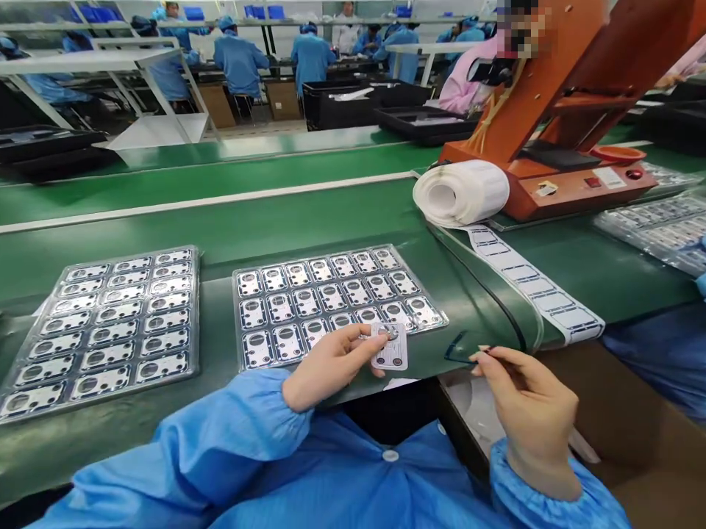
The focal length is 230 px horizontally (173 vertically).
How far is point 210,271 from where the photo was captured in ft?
1.565

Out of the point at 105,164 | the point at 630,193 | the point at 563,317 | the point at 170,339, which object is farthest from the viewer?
the point at 105,164

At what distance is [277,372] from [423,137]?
118.4 centimetres

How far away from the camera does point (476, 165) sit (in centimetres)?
47.7

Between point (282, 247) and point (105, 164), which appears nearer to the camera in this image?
point (282, 247)

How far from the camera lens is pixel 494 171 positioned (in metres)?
0.480

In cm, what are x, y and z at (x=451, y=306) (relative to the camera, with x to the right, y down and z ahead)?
(16.5, 9.5, 40.7)

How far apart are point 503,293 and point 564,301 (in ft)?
0.343

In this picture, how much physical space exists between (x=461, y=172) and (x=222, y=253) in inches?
22.04

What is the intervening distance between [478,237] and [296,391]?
50.1 cm

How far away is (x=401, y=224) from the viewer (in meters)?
0.602

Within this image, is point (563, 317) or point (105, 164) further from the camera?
point (105, 164)

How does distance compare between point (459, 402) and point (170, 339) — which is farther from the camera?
point (459, 402)

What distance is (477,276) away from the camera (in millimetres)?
454

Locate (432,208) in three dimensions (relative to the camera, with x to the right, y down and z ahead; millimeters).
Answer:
(183, -173, 561)

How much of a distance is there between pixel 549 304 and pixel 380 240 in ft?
1.107

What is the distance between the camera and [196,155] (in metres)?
1.335

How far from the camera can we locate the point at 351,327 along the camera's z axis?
269mm

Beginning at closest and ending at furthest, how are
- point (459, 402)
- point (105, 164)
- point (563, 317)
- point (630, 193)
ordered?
point (563, 317) → point (459, 402) → point (630, 193) → point (105, 164)

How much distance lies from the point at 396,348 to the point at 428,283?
0.205 metres

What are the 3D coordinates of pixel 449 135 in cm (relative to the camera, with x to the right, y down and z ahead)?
(39.5, -70.9, 100.4)

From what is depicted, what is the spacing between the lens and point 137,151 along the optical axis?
5.290 ft

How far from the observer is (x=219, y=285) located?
43.0 cm
